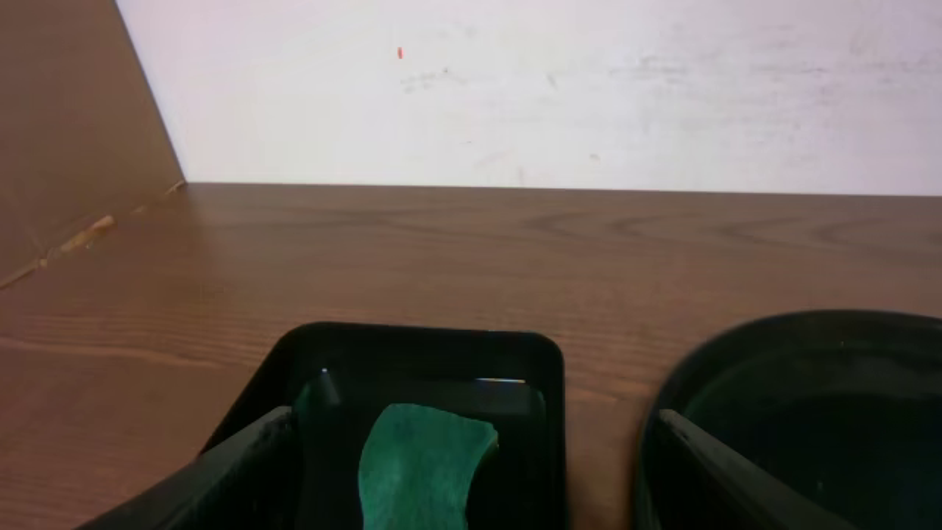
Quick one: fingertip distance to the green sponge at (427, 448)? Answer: ~17.0cm
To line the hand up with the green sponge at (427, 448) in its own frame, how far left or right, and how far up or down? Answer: 2.4cm to the left, then 12.5cm down
